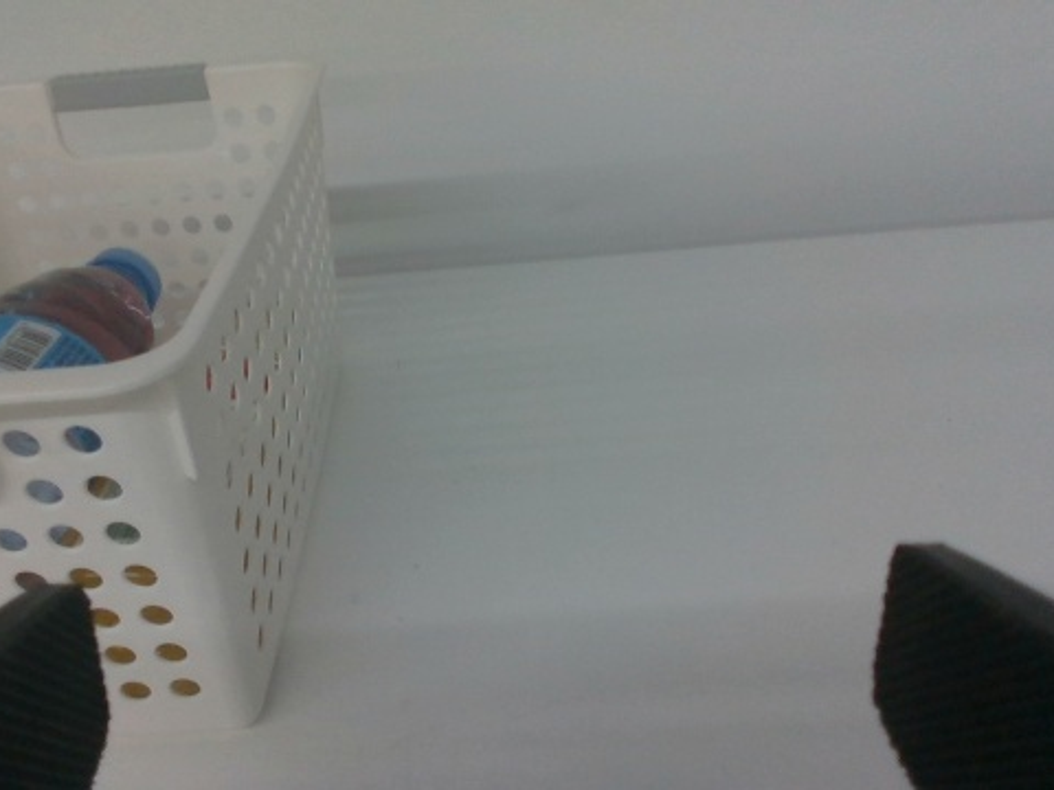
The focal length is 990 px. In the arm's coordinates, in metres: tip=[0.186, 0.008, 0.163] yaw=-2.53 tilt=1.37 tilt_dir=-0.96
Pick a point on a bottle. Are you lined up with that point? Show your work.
Bottle: at (42, 330)
Going straight down, the gripper lands: below the image
Gap right in the image ≈ -0.136 m
Gap up in the image ≈ 0.199 m
Image right, in the arm's axes = (cos(yaw), sin(yaw)) = (cos(-2.53), sin(-2.53)) = (-0.819, -0.574)
Image up, in the arm's axes = (-sin(yaw), cos(yaw)) = (0.574, -0.819)
Move = gap right × image right + gap up × image up = -0.136 × (-0.819, -0.574) + 0.199 × (0.574, -0.819) = (0.226, -0.085) m
Target = tip + move = (0.186, 0.008) + (0.226, -0.085) = (0.412, -0.077) m
Distance to move = √(0.226² + (-0.085)²) = 0.241 m
Lined up (within 0.02 m)? 0.241 ≥ 0.02, so no
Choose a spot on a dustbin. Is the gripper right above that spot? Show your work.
Dustbin: at (240, 376)
Going straight down, the gripper lands: below the image
Gap right in the image ≈ -0.065 m
Gap up in the image ≈ 0.155 m
Image right, in the arm's axes = (cos(yaw), sin(yaw)) = (cos(-2.53), sin(-2.53)) = (-0.819, -0.574)
Image up, in the arm's axes = (-sin(yaw), cos(yaw)) = (0.574, -0.819)
Move = gap right × image right + gap up × image up = -0.065 × (-0.819, -0.574) + 0.155 × (0.574, -0.819) = (0.142, -0.090) m
Target = tip + move = (0.186, 0.008) + (0.142, -0.090) = (0.328, -0.082) m
Distance to move = √(0.142² + (-0.090)²) = 0.168 m
Lined up (within 0.02 m)? 0.168 ≥ 0.02, so no
